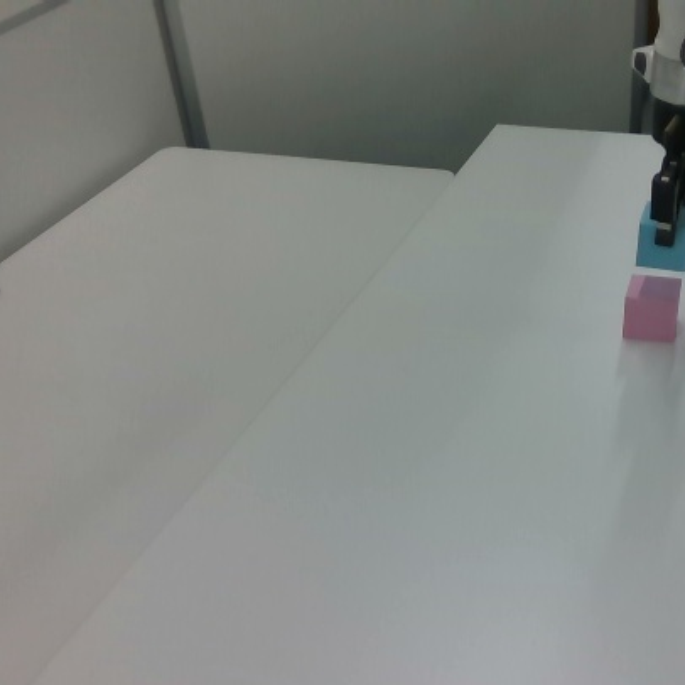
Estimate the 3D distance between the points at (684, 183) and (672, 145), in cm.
5.2
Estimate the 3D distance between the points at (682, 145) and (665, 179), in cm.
4.1
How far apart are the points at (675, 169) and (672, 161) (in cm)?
1.0
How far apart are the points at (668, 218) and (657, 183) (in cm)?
4.9
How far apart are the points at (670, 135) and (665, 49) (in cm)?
9.7
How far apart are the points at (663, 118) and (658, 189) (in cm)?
7.7
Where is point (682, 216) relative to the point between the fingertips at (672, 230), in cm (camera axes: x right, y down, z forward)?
1.6, -1.9, 1.5
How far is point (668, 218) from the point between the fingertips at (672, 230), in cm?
7.9
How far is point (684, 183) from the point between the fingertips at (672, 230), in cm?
8.5
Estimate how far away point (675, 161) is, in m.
1.165
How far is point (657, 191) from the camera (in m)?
1.166
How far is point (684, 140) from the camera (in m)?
1.147
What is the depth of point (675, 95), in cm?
111.2
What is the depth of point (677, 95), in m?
1.111
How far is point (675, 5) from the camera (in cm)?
105.7
